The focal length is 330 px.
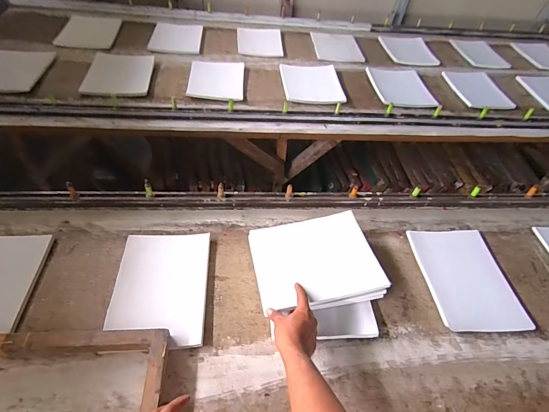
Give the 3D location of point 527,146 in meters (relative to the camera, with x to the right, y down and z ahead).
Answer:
(1.280, -0.302, 1.667)

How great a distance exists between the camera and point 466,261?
818mm

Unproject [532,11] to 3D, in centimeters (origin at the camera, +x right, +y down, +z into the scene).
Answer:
(142.3, -107.2, 181.7)

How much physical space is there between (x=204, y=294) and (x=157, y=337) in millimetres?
132

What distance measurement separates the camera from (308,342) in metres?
0.59

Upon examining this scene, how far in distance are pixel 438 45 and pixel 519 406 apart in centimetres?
144.7

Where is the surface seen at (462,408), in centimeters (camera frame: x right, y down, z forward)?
(36.2, 39.0, 63.3)

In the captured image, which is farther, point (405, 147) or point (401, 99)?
point (405, 147)

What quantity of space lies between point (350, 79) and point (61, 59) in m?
1.08

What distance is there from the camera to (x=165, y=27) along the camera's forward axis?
1.39 meters

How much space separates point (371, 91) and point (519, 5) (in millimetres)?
1322

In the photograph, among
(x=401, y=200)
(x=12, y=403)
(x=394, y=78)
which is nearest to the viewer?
(x=12, y=403)

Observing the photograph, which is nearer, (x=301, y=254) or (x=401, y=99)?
(x=301, y=254)

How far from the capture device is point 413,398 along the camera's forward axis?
63.6 cm

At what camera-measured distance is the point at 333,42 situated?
1467 millimetres

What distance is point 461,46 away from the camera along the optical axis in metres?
1.52

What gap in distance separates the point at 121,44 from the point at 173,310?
43.89 inches

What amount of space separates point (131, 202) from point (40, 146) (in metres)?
0.57

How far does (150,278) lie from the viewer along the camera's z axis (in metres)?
0.73

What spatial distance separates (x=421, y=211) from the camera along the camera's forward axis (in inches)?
36.96

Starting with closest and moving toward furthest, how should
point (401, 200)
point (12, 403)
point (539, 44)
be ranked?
point (12, 403)
point (401, 200)
point (539, 44)

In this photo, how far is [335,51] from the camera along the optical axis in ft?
4.68
